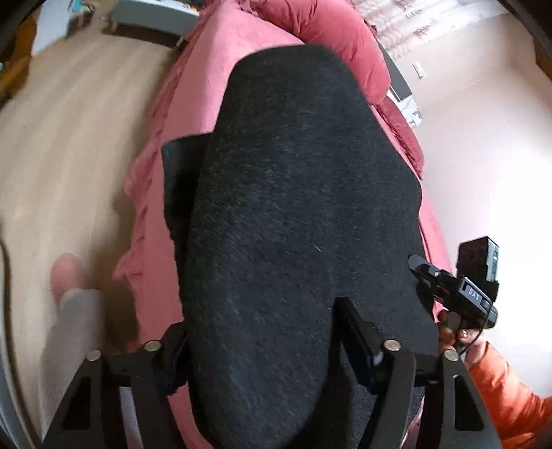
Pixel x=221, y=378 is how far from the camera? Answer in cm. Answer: Pixel x=221, y=378 is at a depth of 6.0 centimeters.
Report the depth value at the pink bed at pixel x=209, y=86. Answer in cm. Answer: The pink bed at pixel x=209, y=86 lies at roughly 21.9 centimeters from the camera.
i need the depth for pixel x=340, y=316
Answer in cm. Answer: Seen from the camera, pixel x=340, y=316 lies at a depth of 9.4 centimeters.
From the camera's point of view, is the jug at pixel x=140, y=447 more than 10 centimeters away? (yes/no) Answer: I don't see any jug in this image.
